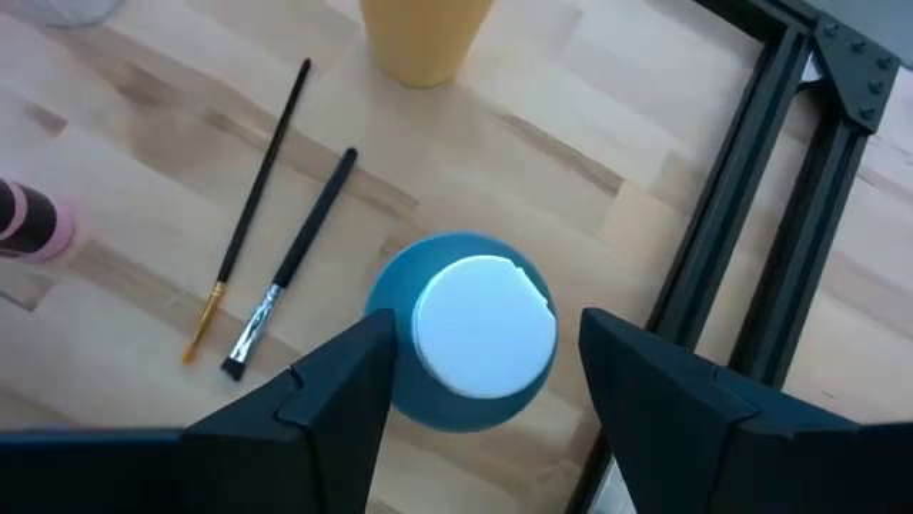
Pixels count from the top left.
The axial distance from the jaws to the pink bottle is 10.1 centimeters.
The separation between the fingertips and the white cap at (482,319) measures 1.6 centimeters.
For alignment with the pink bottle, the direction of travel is left.
